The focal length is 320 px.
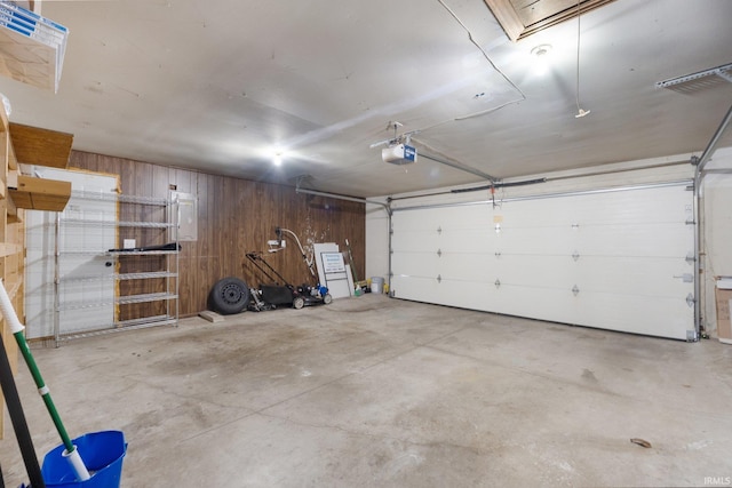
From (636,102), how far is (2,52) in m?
4.16

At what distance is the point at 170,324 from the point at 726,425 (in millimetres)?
6072

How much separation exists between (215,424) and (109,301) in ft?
10.7

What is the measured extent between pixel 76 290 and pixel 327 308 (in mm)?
3807

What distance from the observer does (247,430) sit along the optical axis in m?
2.10

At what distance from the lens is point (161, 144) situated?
4.05m

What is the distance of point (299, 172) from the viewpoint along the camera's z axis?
5473 millimetres

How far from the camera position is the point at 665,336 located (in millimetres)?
4363

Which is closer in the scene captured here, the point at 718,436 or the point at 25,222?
the point at 718,436

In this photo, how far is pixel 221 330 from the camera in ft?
14.9

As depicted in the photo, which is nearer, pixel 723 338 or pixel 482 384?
pixel 482 384

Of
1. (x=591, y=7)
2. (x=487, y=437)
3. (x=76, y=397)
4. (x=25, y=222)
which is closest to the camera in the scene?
(x=591, y=7)

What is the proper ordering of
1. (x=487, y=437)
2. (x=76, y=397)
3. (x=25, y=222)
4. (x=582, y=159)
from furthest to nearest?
(x=582, y=159) → (x=25, y=222) → (x=76, y=397) → (x=487, y=437)

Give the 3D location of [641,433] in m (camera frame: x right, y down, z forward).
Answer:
(1.80, 1.24, 2.08)

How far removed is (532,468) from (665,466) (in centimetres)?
74

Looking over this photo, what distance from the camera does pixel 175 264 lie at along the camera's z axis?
5.18 m

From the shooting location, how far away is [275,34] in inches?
77.1

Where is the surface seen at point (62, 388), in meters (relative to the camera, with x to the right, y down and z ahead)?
(-2.56, 1.22, 2.67)

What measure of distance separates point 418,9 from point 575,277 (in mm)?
4887

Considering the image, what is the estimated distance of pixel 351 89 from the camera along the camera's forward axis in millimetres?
2605

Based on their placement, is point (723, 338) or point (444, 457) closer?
point (444, 457)

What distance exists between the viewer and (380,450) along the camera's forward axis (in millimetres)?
1896

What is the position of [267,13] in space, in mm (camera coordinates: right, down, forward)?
(-556, -1298, 1781)
